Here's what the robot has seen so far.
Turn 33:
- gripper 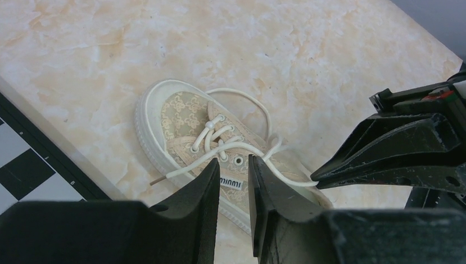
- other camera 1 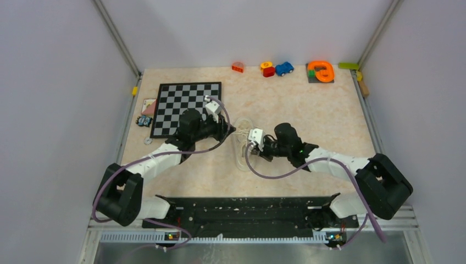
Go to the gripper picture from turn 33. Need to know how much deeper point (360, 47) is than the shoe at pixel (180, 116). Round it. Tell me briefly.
19 centimetres more distance.
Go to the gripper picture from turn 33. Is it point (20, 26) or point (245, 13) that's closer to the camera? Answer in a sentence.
The closer one is point (20, 26).
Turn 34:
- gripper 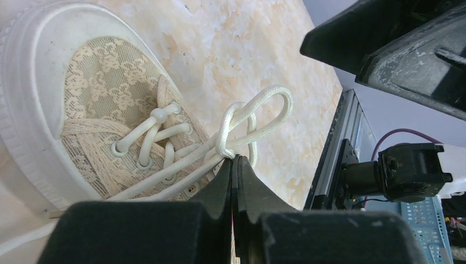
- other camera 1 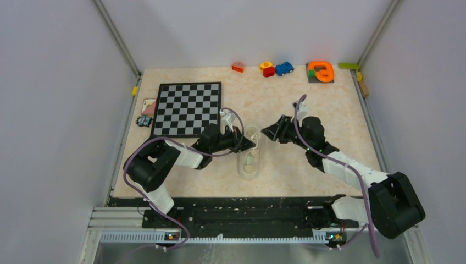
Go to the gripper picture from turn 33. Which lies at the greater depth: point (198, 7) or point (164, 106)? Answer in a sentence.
I'd go with point (198, 7).
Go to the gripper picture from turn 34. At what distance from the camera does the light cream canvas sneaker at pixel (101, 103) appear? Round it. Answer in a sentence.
I'd say 14 centimetres.
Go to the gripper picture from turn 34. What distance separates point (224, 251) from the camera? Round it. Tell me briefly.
Looks like 6 centimetres.
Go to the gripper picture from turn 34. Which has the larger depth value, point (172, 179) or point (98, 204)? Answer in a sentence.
Point (172, 179) is farther.
